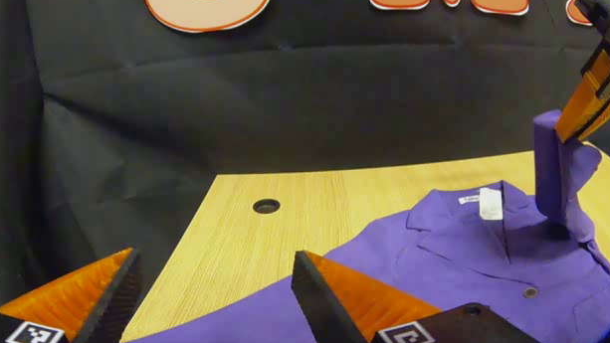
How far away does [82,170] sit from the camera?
685 mm

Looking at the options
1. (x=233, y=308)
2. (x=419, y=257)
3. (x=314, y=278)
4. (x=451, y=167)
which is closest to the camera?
(x=314, y=278)

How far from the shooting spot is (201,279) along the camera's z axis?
1.526 ft

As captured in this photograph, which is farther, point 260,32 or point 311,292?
point 260,32

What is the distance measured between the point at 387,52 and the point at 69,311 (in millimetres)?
656

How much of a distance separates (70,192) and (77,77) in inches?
13.99

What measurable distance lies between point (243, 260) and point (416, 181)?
452 mm

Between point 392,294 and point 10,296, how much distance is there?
749 millimetres

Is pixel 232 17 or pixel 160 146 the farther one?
pixel 160 146

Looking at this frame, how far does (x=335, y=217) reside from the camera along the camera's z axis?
2.098 ft

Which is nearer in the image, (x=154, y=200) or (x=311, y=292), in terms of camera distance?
(x=311, y=292)

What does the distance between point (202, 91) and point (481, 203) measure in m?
0.665

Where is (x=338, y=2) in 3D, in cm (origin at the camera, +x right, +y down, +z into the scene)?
(8.5, -35.4, 52.8)

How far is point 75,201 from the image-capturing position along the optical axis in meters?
0.687

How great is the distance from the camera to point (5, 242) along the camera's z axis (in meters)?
0.434

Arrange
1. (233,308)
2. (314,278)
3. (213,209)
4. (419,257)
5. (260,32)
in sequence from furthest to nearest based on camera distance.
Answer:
1. (213,209)
2. (260,32)
3. (419,257)
4. (233,308)
5. (314,278)

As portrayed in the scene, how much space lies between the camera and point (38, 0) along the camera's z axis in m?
0.464

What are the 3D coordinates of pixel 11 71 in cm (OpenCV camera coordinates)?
(-64.7, -24.3, 45.2)

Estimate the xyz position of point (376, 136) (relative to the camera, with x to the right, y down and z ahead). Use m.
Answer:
(0.169, -0.086, 0.726)

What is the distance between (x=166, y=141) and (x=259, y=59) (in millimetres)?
330

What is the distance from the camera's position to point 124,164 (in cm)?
74.2

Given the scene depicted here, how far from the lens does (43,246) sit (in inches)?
22.60

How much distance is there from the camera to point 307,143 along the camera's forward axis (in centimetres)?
74.0
